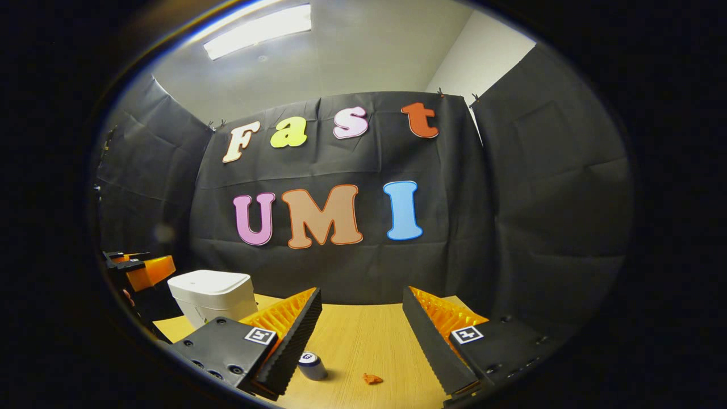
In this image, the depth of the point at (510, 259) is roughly 0.700 meters.
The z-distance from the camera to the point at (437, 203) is 0.843 meters.
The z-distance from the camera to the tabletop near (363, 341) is 0.526 meters.
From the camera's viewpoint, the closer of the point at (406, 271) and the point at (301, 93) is the point at (406, 271).
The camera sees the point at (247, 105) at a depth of 1.425 meters.
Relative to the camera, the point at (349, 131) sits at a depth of 0.929 meters.
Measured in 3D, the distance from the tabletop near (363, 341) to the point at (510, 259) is 0.820 meters.
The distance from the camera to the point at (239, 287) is 0.364 meters.
